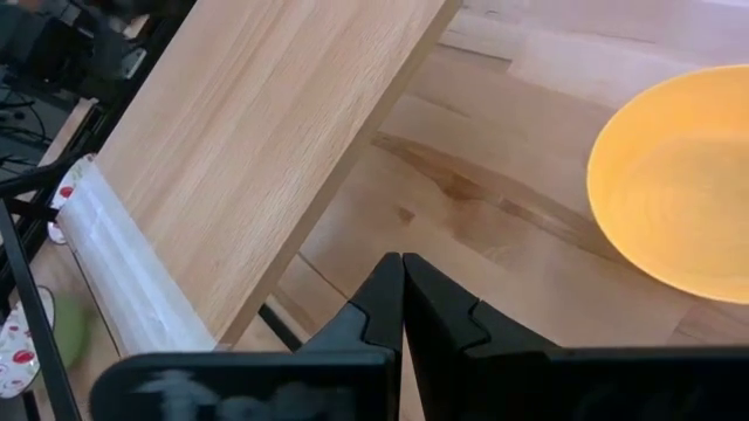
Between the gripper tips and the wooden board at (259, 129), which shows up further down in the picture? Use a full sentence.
The gripper tips are further down in the picture.
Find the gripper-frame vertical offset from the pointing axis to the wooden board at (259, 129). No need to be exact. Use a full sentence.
To line the gripper up with the wooden board at (259, 129) in its own frame, it must move 3 centimetres up.
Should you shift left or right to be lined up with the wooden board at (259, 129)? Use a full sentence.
To center on the wooden board at (259, 129), the arm must translate left.
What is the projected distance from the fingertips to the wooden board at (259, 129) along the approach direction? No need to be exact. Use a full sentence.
Measured along the approach axis, the fingertips are short of the wooden board at (259, 129) by 10 centimetres.
